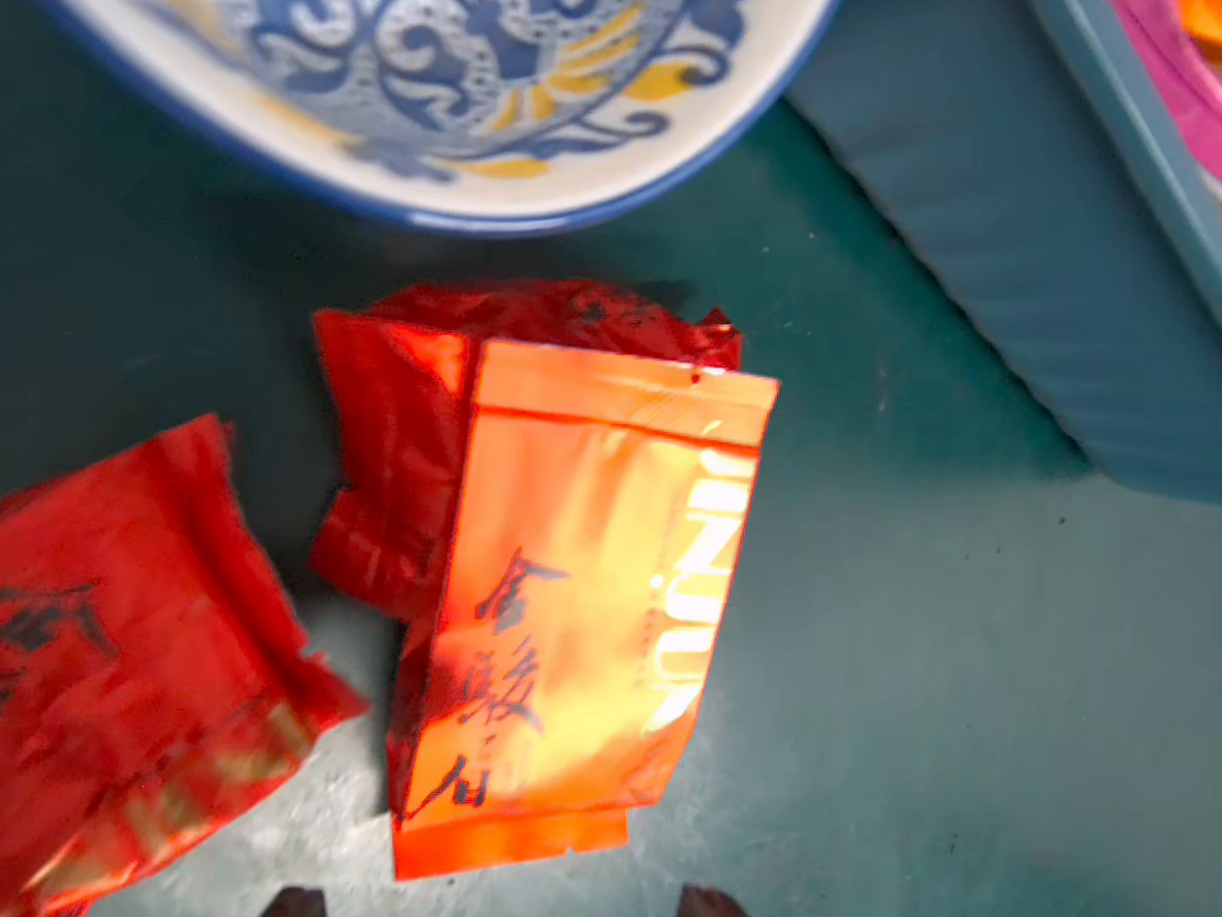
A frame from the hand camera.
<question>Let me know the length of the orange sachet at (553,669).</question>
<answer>Somewhere around 9.4 centimeters.</answer>
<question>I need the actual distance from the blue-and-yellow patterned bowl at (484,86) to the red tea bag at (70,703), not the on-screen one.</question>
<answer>Looks like 11.1 centimeters.</answer>
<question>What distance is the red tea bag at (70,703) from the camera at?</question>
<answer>10.1 centimeters or so.</answer>
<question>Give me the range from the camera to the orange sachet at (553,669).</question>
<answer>I'd estimate 12.3 centimeters.</answer>
